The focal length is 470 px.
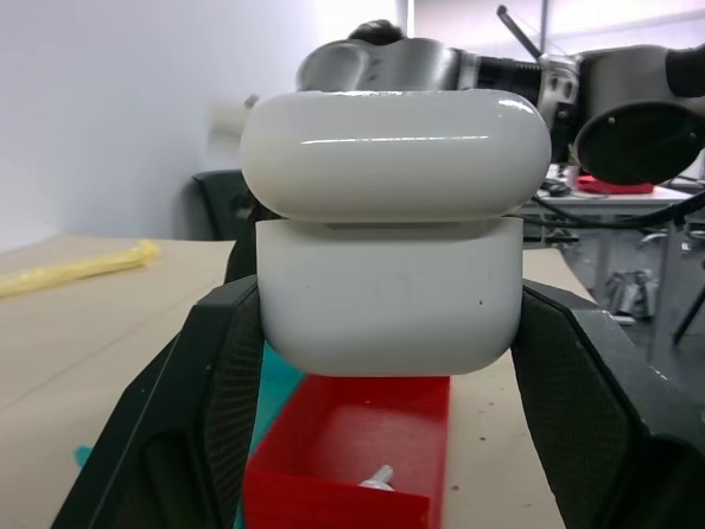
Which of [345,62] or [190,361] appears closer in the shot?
[190,361]

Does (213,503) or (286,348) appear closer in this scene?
(213,503)

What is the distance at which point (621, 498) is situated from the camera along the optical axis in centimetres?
6.1

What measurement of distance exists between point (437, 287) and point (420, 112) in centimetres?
3.0

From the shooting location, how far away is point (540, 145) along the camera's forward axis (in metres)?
0.08

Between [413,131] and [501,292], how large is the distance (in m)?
0.03

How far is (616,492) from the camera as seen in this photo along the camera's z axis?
61mm

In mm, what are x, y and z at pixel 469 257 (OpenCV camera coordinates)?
(21, -1, 82)

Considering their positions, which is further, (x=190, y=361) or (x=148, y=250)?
(x=148, y=250)

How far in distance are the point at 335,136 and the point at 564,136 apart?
24.0 centimetres

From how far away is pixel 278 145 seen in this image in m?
0.07

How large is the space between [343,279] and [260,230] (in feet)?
0.06

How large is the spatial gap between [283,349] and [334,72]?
206 mm

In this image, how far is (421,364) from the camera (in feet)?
0.28

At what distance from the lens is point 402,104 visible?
0.251 ft

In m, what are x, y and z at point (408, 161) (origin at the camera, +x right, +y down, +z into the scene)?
(0.009, -0.016, 0.074)

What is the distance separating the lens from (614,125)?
0.829 feet

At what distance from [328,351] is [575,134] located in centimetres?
24.3

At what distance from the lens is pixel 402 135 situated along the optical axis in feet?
0.24

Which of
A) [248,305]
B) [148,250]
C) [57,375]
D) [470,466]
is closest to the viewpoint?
[248,305]

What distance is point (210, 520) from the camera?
0.07 meters

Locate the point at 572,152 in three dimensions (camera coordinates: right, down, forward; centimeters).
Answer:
(13.1, -6.7, 27.4)

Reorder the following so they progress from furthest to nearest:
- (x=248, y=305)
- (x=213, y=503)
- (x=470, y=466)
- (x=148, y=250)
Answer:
(x=148, y=250) > (x=470, y=466) > (x=248, y=305) > (x=213, y=503)
